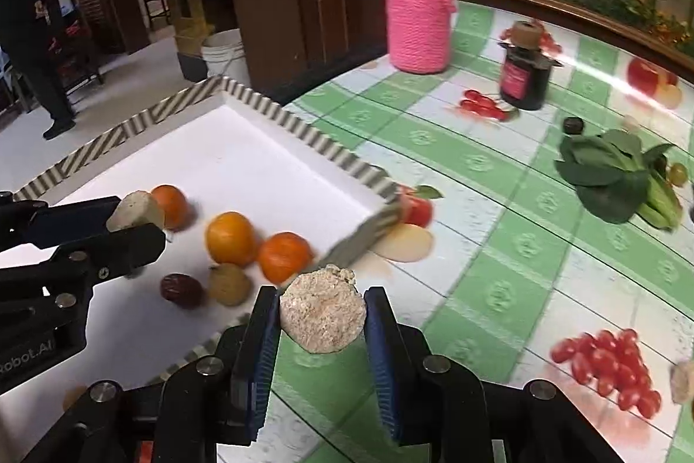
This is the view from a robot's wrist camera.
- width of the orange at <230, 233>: 3.3 centimetres
